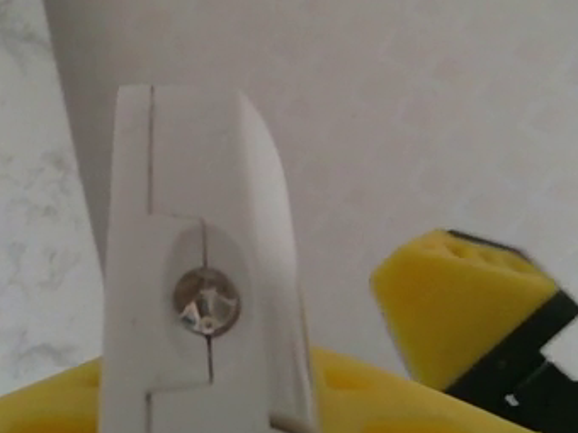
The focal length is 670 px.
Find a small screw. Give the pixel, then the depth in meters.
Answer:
(206,301), 0.052 meters

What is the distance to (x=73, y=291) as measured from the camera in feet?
2.040

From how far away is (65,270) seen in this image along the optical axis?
0.612 meters

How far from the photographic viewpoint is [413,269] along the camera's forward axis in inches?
7.99

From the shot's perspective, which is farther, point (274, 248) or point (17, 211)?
point (17, 211)

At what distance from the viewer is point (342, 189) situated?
2.214 ft

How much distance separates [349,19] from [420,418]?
0.627 m

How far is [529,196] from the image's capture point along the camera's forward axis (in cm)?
64.0

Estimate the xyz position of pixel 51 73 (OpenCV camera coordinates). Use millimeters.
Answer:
(-241, -145, 650)

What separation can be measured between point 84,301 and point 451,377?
0.480 meters

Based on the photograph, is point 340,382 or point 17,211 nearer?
point 340,382

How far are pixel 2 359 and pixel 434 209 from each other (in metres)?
0.410

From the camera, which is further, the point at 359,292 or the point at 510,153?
the point at 359,292

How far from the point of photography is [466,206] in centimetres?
65.2

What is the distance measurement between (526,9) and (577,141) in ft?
0.427

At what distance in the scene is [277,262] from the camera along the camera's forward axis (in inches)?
2.36

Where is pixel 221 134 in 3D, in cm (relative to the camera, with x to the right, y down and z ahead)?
(-0.6, -0.8, 6.1)

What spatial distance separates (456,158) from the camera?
649mm
